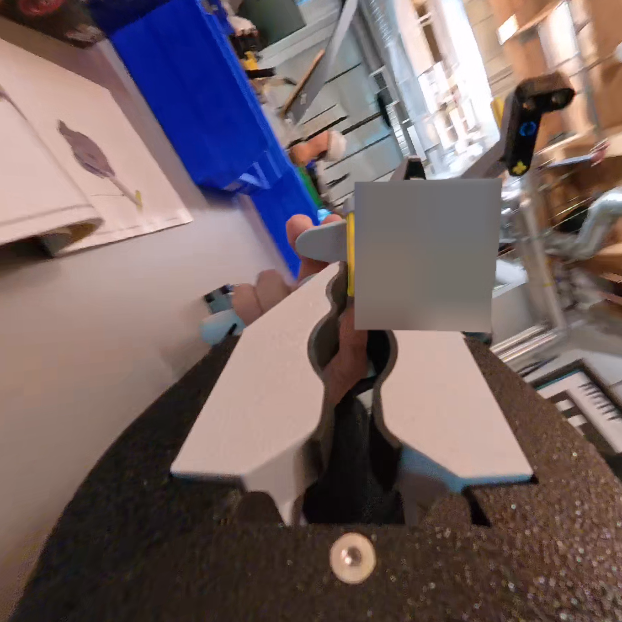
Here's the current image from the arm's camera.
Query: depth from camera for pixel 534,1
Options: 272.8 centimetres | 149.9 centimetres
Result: 272.8 centimetres
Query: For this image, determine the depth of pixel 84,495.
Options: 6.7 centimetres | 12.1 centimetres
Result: 6.7 centimetres
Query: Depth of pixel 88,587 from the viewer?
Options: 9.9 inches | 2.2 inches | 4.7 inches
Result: 2.2 inches
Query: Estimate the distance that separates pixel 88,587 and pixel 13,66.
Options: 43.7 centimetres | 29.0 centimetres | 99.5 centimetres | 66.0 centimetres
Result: 29.0 centimetres
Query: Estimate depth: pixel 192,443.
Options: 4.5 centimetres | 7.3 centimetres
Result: 7.3 centimetres
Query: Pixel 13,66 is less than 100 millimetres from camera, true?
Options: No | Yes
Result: No
